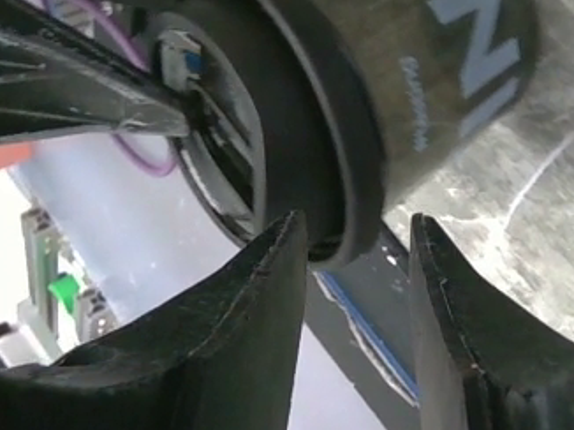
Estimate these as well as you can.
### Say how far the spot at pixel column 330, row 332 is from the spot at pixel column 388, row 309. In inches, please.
2.5

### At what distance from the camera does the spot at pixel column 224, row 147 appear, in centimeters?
19.1

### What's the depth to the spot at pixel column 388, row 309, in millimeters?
363

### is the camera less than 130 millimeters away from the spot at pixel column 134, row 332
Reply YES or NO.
YES

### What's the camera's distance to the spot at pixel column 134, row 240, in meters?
0.645

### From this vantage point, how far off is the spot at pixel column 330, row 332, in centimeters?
41.7

